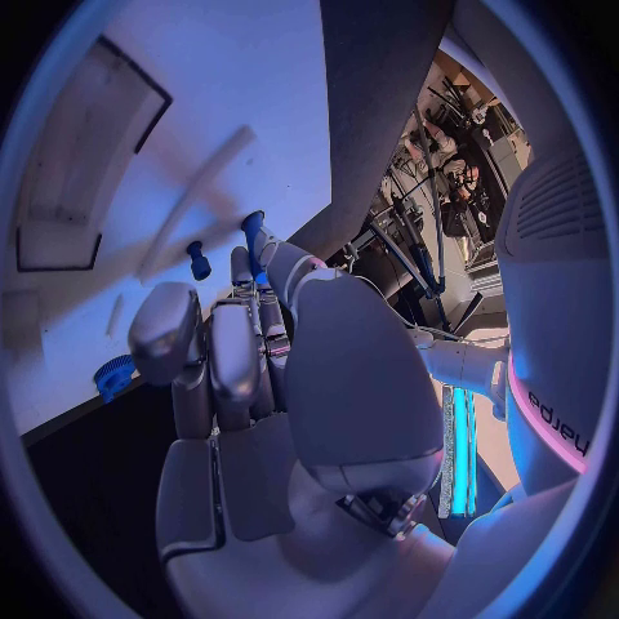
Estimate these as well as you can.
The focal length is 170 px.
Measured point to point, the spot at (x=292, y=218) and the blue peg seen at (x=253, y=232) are 80 mm apart.
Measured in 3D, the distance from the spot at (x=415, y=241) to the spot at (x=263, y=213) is 655 mm.
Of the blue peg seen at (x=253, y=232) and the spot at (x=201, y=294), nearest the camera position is the blue peg seen at (x=253, y=232).
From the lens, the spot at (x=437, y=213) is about 479 mm away.
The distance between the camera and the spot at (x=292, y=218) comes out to 190 mm.
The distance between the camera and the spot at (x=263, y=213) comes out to 138 mm.
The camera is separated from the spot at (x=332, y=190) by 198 mm.
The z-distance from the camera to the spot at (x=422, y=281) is 564 mm.
